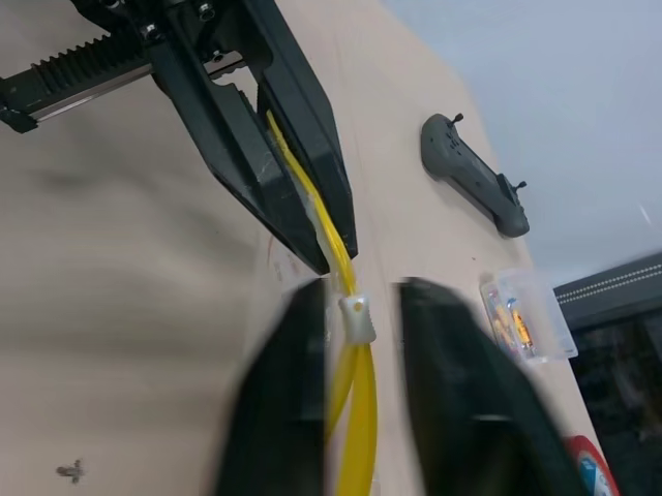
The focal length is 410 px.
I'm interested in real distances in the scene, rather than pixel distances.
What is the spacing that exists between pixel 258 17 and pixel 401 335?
9.8 cm

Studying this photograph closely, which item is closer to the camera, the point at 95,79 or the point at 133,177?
the point at 95,79

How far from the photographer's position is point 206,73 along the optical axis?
4.41 inches

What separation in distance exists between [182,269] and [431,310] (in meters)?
0.149

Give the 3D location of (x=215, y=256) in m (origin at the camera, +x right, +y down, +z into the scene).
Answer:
(-0.058, 0.003, 0.214)

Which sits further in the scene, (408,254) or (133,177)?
(408,254)

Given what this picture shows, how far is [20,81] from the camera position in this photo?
0.392 feet

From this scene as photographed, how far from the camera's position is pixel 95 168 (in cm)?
18.7

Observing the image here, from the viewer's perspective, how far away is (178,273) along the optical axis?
0.196 meters

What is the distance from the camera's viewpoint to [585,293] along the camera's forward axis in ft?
2.408

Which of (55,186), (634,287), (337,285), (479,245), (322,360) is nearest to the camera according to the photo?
(322,360)

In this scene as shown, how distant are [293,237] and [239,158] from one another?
1.03 inches

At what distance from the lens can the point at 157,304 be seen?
183 millimetres

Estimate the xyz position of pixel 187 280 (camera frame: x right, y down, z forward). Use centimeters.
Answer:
(-6.8, 1.4, 19.8)

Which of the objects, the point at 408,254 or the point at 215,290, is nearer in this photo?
the point at 215,290

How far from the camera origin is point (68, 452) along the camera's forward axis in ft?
0.460

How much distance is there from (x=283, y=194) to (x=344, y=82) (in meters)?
0.347

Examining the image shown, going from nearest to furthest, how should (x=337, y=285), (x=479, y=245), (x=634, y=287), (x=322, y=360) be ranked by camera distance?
(x=322, y=360) < (x=337, y=285) < (x=479, y=245) < (x=634, y=287)

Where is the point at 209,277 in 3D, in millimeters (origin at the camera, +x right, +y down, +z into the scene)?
(-60, 13, 207)

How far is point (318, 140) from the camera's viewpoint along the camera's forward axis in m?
0.115

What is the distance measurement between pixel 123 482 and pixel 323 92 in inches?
6.04

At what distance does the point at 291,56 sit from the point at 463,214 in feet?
1.360

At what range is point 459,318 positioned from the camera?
0.077 m
